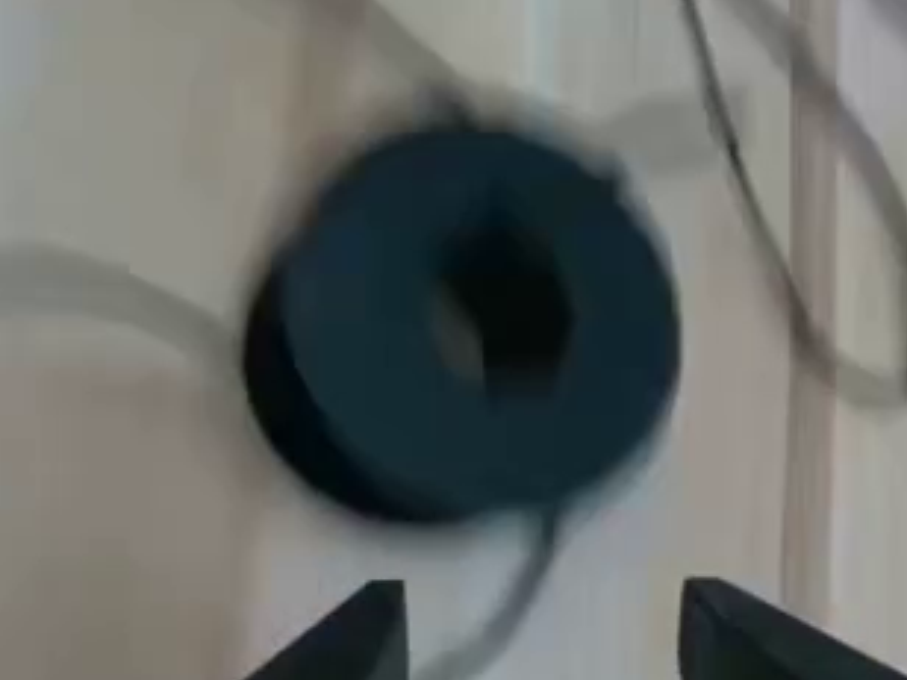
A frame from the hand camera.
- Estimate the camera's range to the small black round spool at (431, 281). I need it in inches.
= 5.9
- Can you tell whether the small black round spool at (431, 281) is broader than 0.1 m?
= Nope
